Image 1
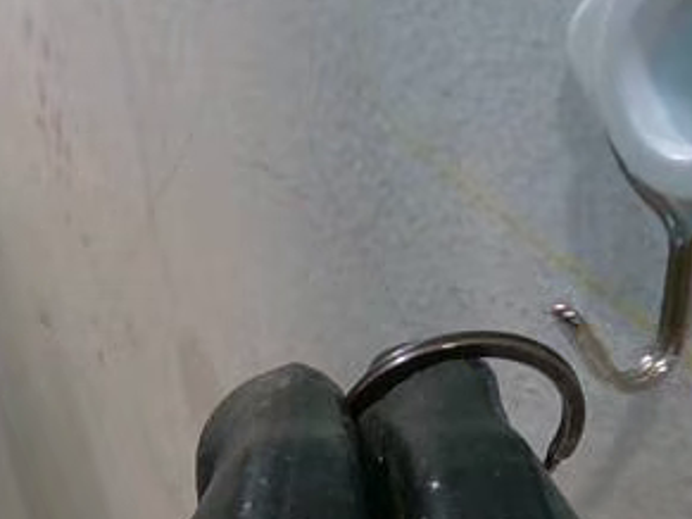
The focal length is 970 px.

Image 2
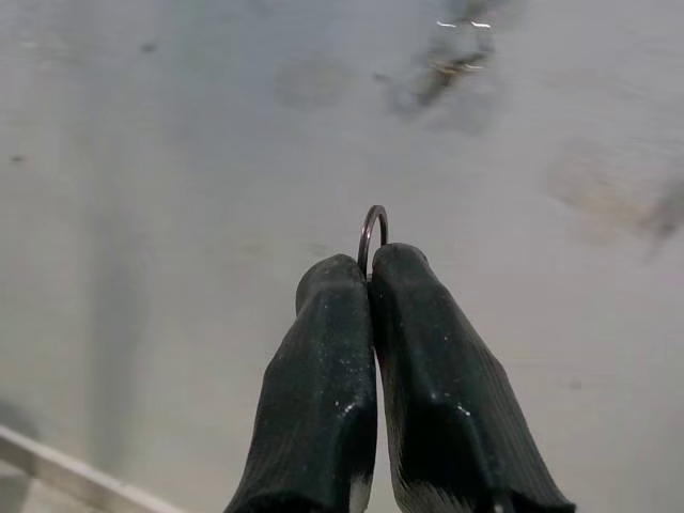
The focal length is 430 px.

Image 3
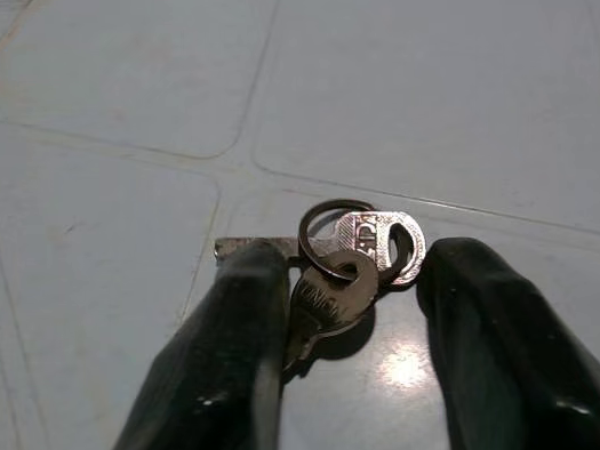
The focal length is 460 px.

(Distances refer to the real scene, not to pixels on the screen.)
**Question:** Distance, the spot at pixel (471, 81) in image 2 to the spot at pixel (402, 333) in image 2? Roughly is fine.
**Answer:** 32 centimeters.

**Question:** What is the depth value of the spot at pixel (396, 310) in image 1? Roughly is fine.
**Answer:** 22 centimeters.

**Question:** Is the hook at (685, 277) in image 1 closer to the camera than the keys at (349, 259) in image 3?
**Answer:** No.

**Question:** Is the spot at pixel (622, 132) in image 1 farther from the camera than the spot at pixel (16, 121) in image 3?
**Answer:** No.

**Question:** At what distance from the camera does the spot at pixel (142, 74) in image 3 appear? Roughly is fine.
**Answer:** 16 centimeters.

